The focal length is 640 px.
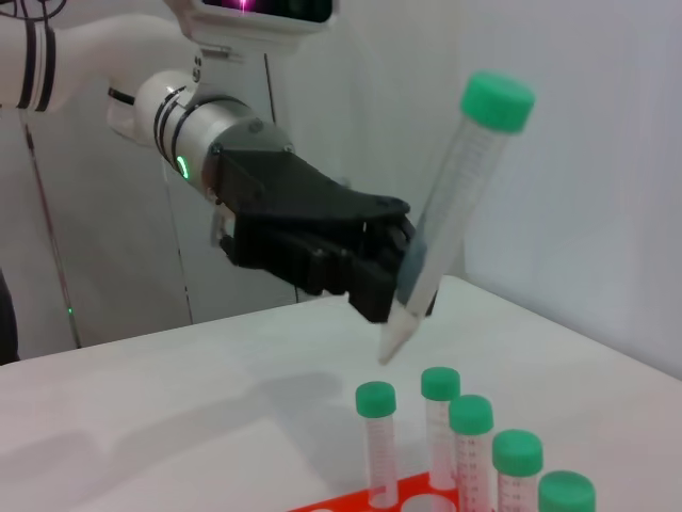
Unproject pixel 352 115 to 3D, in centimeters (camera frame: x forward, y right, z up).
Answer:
(133.3, 0.8, 29.3)

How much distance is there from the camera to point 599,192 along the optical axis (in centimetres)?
67.2

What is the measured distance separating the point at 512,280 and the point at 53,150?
4.675 feet

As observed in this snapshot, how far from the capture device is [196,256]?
1942mm

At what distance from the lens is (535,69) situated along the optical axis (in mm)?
735

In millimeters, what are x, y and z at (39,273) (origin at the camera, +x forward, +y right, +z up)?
(1867, -884, -45)

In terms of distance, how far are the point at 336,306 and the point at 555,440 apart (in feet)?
1.394

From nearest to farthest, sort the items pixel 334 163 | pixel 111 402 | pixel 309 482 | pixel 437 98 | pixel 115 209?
pixel 309 482 < pixel 111 402 < pixel 437 98 < pixel 334 163 < pixel 115 209

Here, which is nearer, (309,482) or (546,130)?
(309,482)

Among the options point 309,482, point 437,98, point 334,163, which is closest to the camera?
point 309,482

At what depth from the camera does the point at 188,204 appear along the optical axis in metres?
1.886

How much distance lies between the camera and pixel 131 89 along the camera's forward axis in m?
0.394

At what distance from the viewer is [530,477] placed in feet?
0.881

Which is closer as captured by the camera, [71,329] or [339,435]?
[339,435]

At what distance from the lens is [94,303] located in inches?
75.99

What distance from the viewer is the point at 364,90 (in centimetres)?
125.1

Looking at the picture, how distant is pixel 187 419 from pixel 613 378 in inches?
15.86

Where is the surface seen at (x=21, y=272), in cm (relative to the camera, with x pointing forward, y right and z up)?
(185.1, -92.8, -4.2)

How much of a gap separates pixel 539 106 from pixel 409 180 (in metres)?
0.430

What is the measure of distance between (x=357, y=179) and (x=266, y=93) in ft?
1.945

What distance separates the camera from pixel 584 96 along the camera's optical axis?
0.669m

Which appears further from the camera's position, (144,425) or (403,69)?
(403,69)

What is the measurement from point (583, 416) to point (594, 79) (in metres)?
0.333
